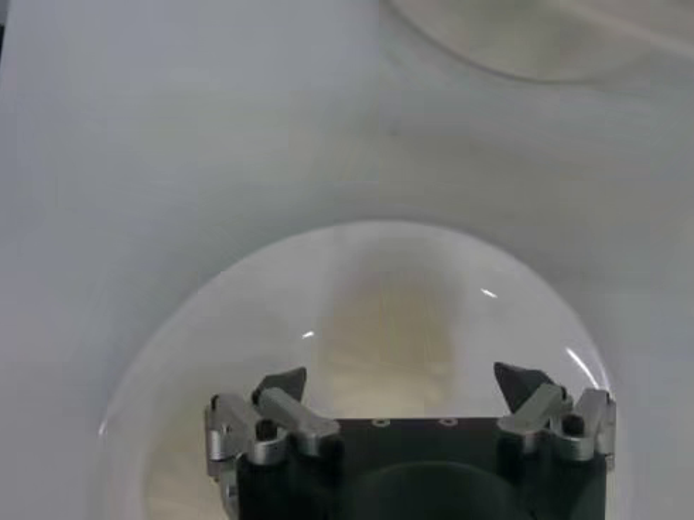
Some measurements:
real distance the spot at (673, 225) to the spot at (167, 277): 0.342 m.
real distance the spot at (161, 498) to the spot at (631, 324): 0.313 m.
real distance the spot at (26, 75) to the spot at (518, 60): 0.291 m.
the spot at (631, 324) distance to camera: 0.310 m.
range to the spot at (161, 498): 0.251 m.
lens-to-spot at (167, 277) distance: 0.270 m.
